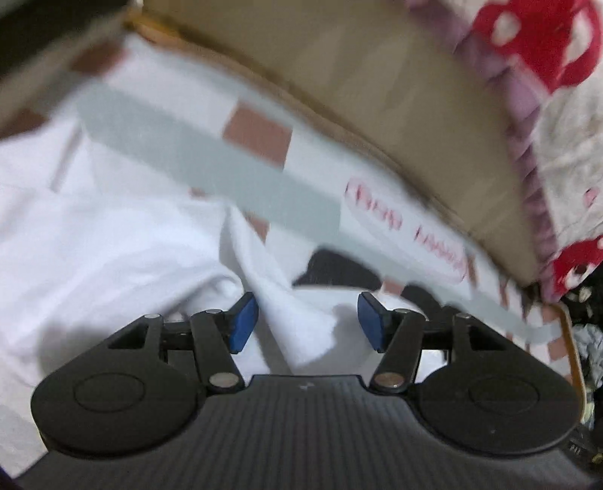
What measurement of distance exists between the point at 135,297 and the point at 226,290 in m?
0.053

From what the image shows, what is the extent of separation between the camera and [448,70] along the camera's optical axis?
26.6 cm

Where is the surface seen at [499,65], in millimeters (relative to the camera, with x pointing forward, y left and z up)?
(217, -220, 193)

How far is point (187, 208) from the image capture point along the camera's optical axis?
177mm

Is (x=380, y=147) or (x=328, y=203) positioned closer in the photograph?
(x=328, y=203)

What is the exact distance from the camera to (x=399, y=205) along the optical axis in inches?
14.21

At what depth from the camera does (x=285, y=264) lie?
0.213 m

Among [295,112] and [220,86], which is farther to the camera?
[295,112]

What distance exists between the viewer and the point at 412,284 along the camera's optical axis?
0.995 ft

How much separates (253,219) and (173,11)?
298mm

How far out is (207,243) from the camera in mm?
170

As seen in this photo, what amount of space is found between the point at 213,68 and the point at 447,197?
0.405m

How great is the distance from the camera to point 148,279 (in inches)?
5.39

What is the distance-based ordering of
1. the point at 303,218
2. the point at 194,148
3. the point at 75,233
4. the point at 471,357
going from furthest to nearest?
the point at 303,218 > the point at 194,148 > the point at 75,233 > the point at 471,357

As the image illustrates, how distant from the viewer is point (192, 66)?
0.248 metres

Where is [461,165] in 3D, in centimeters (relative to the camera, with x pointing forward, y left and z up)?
(37.4, -24.0, 10.7)

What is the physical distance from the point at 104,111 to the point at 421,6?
323 mm

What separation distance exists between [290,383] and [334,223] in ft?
0.697

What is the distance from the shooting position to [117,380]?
0.169 feet

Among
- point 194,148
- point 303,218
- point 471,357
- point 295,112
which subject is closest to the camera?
point 471,357

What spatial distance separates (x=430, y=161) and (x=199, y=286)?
0.367m

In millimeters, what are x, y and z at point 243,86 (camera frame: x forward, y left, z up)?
(280, 71, 168)

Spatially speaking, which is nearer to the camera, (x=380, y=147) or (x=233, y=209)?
(x=233, y=209)
